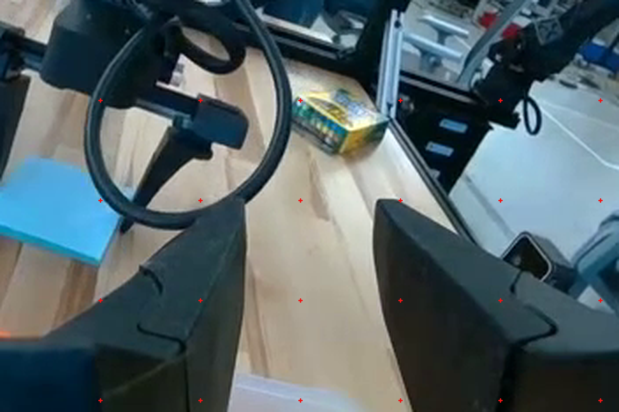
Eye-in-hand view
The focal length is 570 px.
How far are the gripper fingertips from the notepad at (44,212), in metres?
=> 0.285 m
